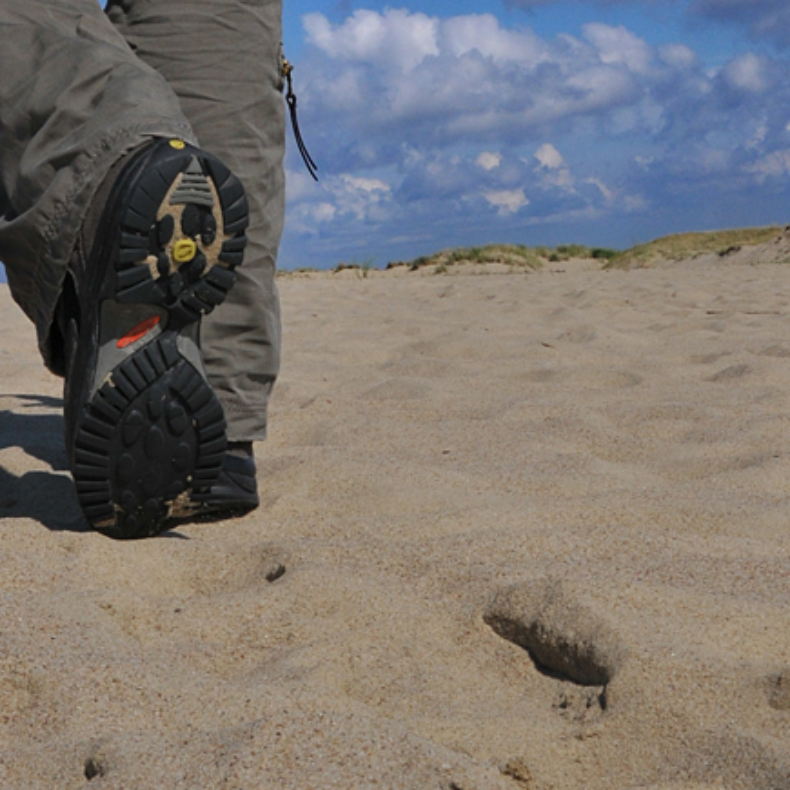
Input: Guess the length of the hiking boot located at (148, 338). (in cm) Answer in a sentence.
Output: It's about 28 cm long.
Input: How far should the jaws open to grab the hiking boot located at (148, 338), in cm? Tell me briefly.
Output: Maybe 10 cm.
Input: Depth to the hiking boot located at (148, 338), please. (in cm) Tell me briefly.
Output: Maybe 123 cm.
